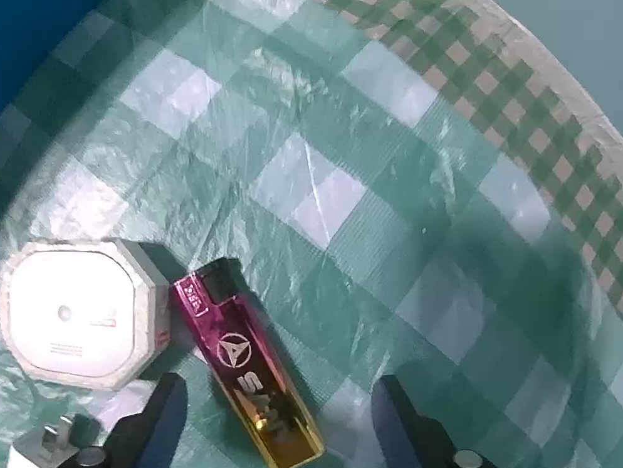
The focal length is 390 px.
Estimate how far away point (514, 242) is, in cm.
13.3
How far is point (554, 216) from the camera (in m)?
0.13
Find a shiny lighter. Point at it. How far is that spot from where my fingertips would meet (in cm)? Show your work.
Where the fingertips would meet: at (281, 392), depth ≈ 12.9 cm
Shiny lighter: at (256, 384), depth ≈ 12.7 cm
Ahead = object depth - fingertip depth = 12.7 - 12.9 = -0.2 cm
Right of the fingertips ≈ -0.8 cm
Down from the fingertips ≈ -0.3 cm
Distance = sqrt(ahead^2 + right^2 + down^2) = sqrt((-0.2)^2 + (-0.8)^2 + (-0.3)^2) = 0.9 cm
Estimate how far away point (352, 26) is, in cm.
13.1
